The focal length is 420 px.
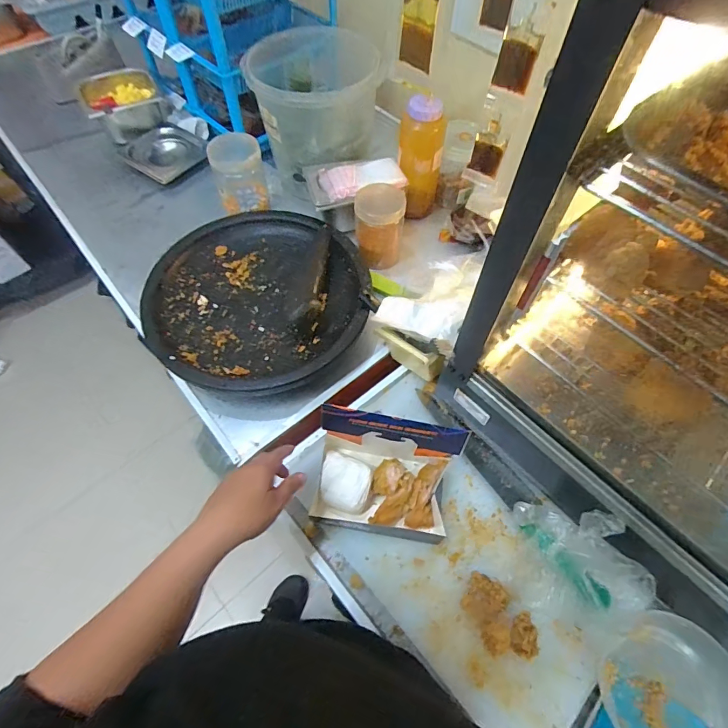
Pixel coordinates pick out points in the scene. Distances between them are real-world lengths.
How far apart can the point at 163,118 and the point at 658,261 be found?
1.089 meters

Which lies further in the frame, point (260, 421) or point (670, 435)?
point (260, 421)

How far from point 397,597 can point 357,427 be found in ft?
0.745

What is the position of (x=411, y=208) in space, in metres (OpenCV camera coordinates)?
(0.095, -0.314, 0.853)

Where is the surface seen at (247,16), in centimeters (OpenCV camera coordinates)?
(-25.0, -74.8, 91.0)

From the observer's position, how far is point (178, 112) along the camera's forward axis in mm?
1027

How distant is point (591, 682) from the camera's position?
0.489 m

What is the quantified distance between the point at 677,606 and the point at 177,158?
4.008ft

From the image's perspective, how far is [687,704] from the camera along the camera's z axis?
0.471m

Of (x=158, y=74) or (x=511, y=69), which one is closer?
(x=511, y=69)

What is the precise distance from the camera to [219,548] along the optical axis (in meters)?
0.413

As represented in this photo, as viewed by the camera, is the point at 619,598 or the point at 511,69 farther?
the point at 619,598

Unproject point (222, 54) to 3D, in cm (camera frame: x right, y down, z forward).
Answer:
(-26.3, -57.6, 78.7)

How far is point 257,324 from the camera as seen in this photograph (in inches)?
27.69

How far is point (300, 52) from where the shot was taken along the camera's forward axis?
0.855 metres

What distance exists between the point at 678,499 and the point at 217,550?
51.5cm

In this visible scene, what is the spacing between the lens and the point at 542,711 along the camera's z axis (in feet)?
1.574

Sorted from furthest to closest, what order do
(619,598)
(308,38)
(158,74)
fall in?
(158,74) > (308,38) > (619,598)

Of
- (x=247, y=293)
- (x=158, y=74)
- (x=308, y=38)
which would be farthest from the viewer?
(x=158, y=74)

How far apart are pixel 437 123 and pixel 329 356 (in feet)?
1.490

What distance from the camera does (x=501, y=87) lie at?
0.361 meters

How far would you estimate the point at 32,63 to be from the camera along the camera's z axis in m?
1.060

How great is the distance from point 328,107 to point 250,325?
0.459 meters
